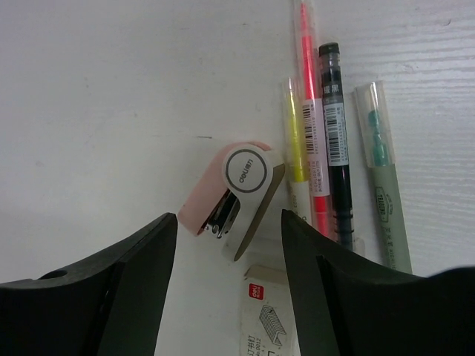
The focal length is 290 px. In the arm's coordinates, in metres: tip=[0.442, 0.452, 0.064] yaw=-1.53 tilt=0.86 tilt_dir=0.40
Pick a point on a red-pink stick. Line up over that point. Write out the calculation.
Red-pink stick: at (311, 104)
Spot straight below the gripper: (230, 217)
Offset right in the picture: about 0.038 m
Offset up in the picture: about 0.056 m
Picture right, in the arm's axes = (cos(yaw), sin(yaw)) = (cos(-1.53), sin(-1.53)) = (0.041, -0.999)
Picture up, in the arm's axes = (-sin(yaw), cos(yaw)) = (0.999, 0.041)
Move = offset right * picture right + offset up * picture up = 0.038 * (0.041, -0.999) + 0.056 * (0.999, 0.041) = (0.058, -0.036) m
Goal = tip + move = (0.442, 0.452) + (0.058, -0.036) = (0.500, 0.416) m
Length of the move = sqrt(0.058^2 + (-0.036)^2) = 0.068 m
Lined up before the move (within 0.02 m)? 0.068 >= 0.02, so no
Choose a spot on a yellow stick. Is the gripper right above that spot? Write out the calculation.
Yellow stick: at (295, 141)
Spot straight below the gripper: (230, 217)
Offset right in the picture: about 0.031 m
Offset up in the picture: about 0.039 m
Picture right, in the arm's axes = (cos(yaw), sin(yaw)) = (cos(-1.53), sin(-1.53)) = (0.041, -0.999)
Picture up, in the arm's axes = (-sin(yaw), cos(yaw)) = (0.999, 0.041)
Move = offset right * picture right + offset up * picture up = 0.031 * (0.041, -0.999) + 0.039 * (0.999, 0.041) = (0.040, -0.029) m
Goal = tip + move = (0.442, 0.452) + (0.040, -0.029) = (0.482, 0.423) m
Length of the move = sqrt(0.040^2 + (-0.029)^2) = 0.049 m
Lined up (within 0.02 m)? 0.049 >= 0.02, so no
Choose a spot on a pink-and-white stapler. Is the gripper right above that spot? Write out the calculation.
Pink-and-white stapler: at (236, 194)
Spot straight below the gripper: (230, 217)
Offset right in the picture: about 0.006 m
Offset up in the picture: about 0.013 m
Picture right, in the arm's axes = (cos(yaw), sin(yaw)) = (cos(-1.53), sin(-1.53)) = (0.041, -0.999)
Picture up, in the arm's axes = (-sin(yaw), cos(yaw)) = (0.999, 0.041)
Move = offset right * picture right + offset up * picture up = 0.006 * (0.041, -0.999) + 0.013 * (0.999, 0.041) = (0.013, -0.005) m
Goal = tip + move = (0.442, 0.452) + (0.013, -0.005) = (0.455, 0.447) m
Length of the move = sqrt(0.013^2 + (-0.005)^2) = 0.014 m
Lined up (within 0.02 m)? 0.014 < 0.02, so yes
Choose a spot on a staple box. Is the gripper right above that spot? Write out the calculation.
Staple box: at (266, 320)
Spot straight below the gripper: (230, 217)
Offset right in the picture: about 0.015 m
Offset up in the picture: about -0.059 m
Picture right, in the arm's axes = (cos(yaw), sin(yaw)) = (cos(-1.53), sin(-1.53)) = (0.041, -0.999)
Picture up, in the arm's axes = (-sin(yaw), cos(yaw)) = (0.999, 0.041)
Move = offset right * picture right + offset up * picture up = 0.015 * (0.041, -0.999) + (-0.059) * (0.999, 0.041) = (-0.058, -0.017) m
Goal = tip + move = (0.442, 0.452) + (-0.058, -0.017) = (0.384, 0.435) m
Length of the move = sqrt((-0.058)^2 + (-0.017)^2) = 0.060 m
Lined up (within 0.02 m)? 0.060 >= 0.02, so no
